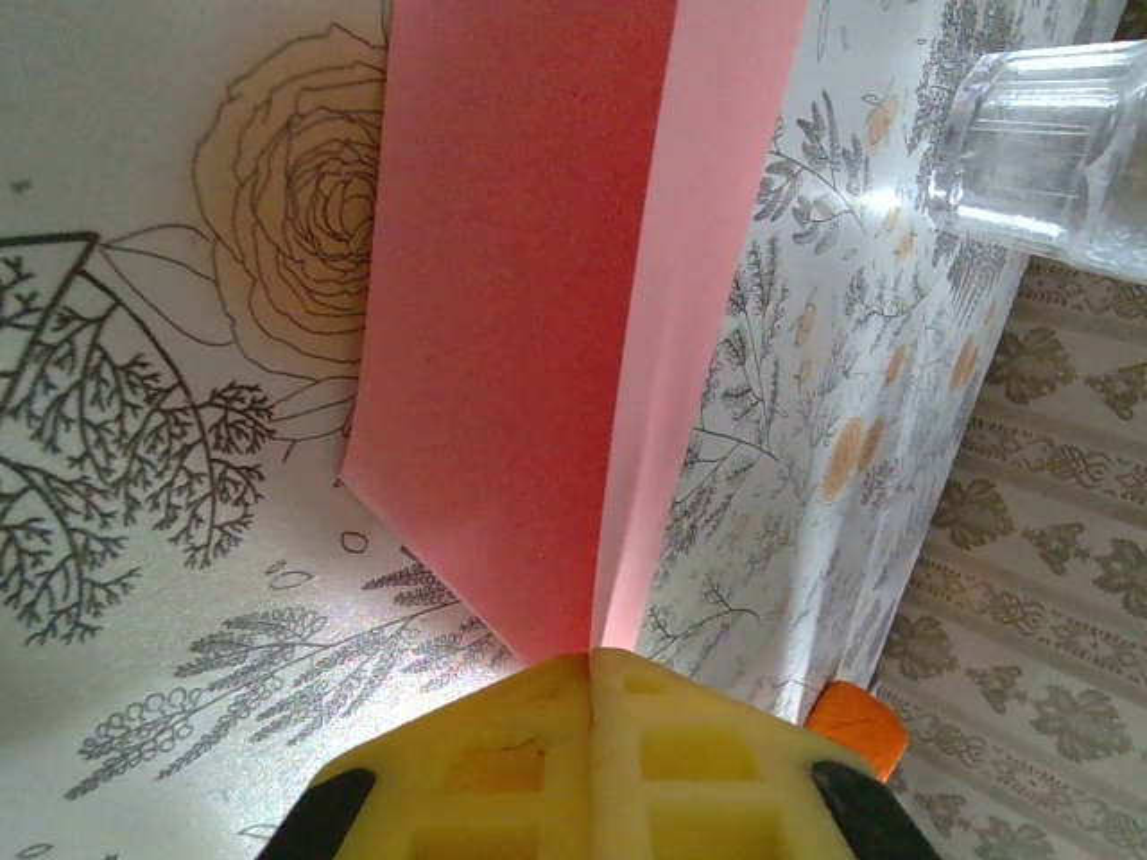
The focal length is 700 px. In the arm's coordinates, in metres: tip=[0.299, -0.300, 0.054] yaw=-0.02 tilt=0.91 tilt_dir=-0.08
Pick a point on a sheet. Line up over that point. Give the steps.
Sheet: at (520, 325)
Spot straight below the gripper: (411, 577)
Offset right in the picture: about 0.002 m
Offset up in the picture: about 0.048 m
Picture right, in the arm's axes = (cos(yaw), sin(yaw)) = (cos(-0.02), sin(-0.02)) = (1.000, -0.020)
Picture up, in the arm's axes = (-sin(yaw), cos(yaw)) = (0.020, 1.000)
Move = offset right * picture right + offset up * picture up = 0.002 * (1.000, -0.020) + 0.048 * (0.020, 1.000) = (0.003, 0.048) m
Target = tip + move = (0.299, -0.300) + (0.003, 0.048) = (0.302, -0.252) m
Length of the move = sqrt(0.003^2 + 0.048^2) = 0.048 m
Lined up before moving (within 0.02 m)? 0.048 >= 0.02, so no
